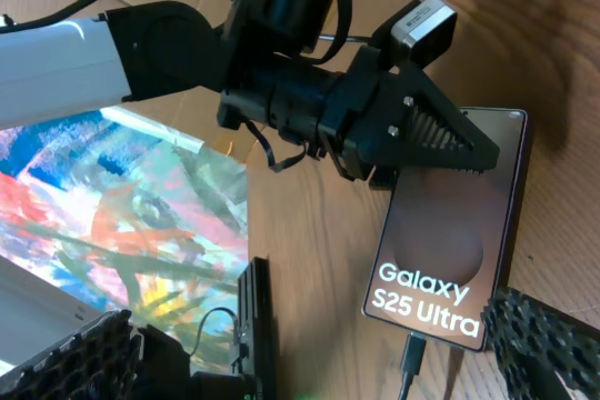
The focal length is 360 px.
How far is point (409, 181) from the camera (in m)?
0.26
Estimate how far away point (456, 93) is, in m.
0.31
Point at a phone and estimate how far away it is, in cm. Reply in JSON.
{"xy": [445, 253], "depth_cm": 23.5}
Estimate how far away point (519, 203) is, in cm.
22.5
